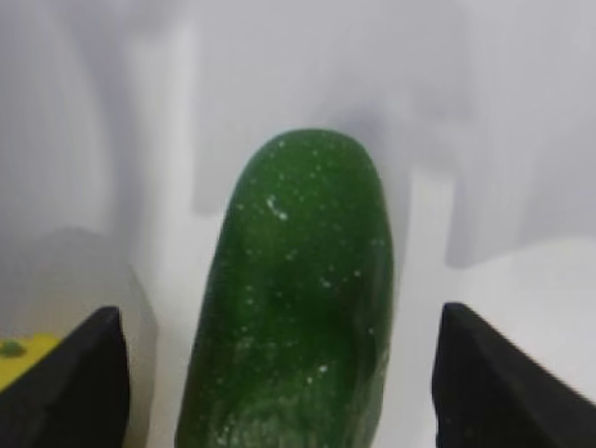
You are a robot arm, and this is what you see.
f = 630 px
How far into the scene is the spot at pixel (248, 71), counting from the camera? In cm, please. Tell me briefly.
From the viewpoint of this photo, the spot at pixel (248, 71) is 15.4 cm away.
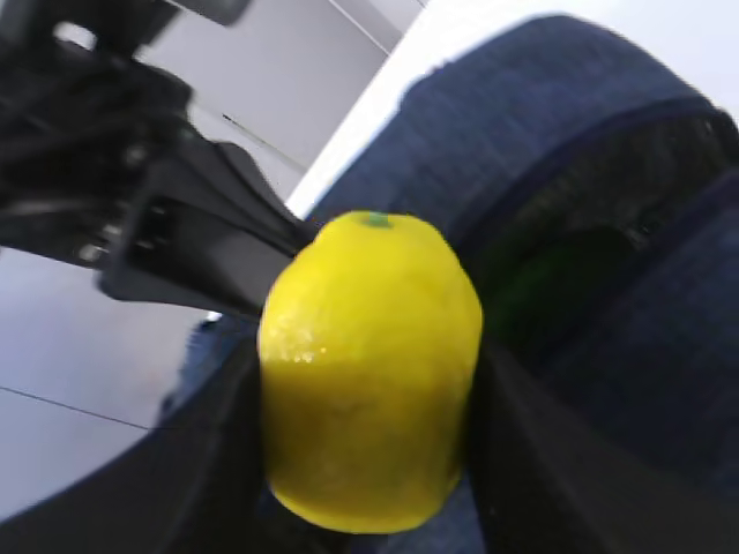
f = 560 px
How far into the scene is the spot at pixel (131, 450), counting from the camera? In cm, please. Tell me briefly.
From the viewpoint of this photo, the spot at pixel (131, 450) is 7.6 cm away.
